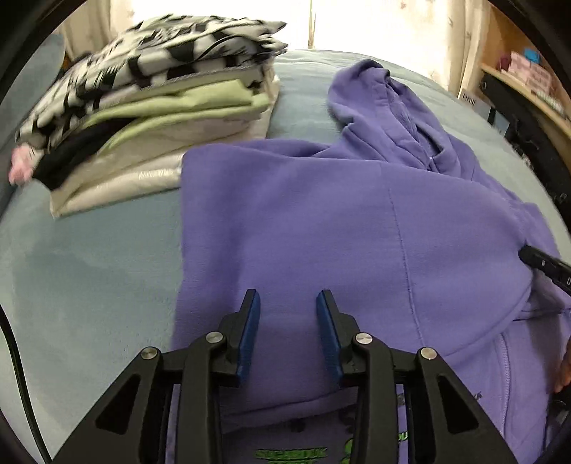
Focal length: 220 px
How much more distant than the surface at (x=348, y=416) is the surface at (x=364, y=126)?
121 millimeters

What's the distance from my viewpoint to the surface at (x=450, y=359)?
91 millimeters

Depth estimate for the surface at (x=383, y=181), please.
156 millimeters

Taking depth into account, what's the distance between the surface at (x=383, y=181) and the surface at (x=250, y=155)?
106 millimeters

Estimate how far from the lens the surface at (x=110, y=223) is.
164 millimeters

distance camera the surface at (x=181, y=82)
127 millimeters

